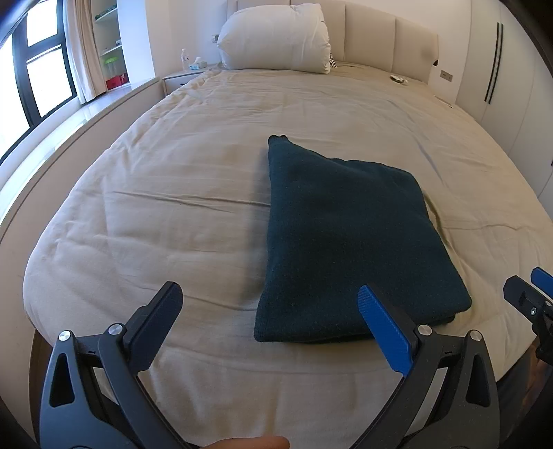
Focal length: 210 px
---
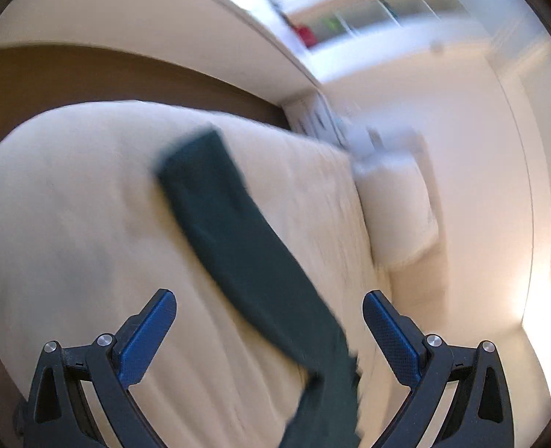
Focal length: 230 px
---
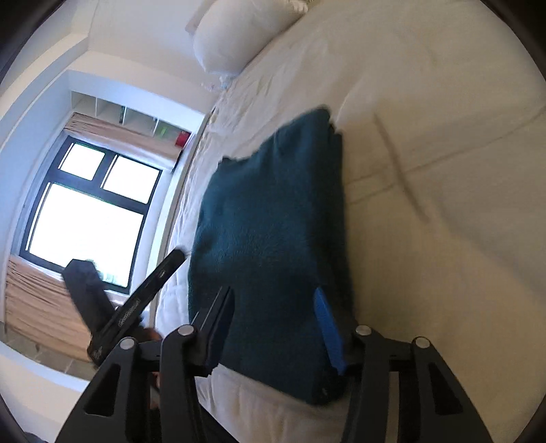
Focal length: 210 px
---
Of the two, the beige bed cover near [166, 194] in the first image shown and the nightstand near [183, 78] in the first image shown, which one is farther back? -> That's the nightstand.
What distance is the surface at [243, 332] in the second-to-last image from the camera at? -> 23.0 cm from the camera.
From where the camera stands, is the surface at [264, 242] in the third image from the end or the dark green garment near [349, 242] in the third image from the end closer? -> Going with the dark green garment near [349, 242] in the third image from the end.
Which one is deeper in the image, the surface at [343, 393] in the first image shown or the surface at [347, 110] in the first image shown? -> I'd go with the surface at [347, 110] in the first image shown.
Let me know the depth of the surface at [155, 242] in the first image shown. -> Roughly 25.6 cm from the viewpoint.
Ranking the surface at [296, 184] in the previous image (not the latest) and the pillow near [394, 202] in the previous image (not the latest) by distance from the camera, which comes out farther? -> I'd go with the pillow near [394, 202] in the previous image (not the latest).
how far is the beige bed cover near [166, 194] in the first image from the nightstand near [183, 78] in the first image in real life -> Straight line: 162.7 cm.
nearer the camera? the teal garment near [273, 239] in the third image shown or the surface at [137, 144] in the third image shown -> The teal garment near [273, 239] in the third image shown, it seems.
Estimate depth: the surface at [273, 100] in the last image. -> Around 39.5 cm.
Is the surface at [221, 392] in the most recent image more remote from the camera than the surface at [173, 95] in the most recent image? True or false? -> false
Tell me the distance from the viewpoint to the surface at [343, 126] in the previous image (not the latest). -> 176.8 cm or so.
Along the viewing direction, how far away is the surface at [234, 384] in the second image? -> It's roughly 19.7 cm from the lens.
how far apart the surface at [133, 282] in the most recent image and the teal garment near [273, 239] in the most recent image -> It's about 226.5 cm.
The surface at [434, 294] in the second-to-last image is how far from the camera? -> Around 179.4 cm.
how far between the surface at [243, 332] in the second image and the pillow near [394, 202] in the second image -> roughly 111.5 cm
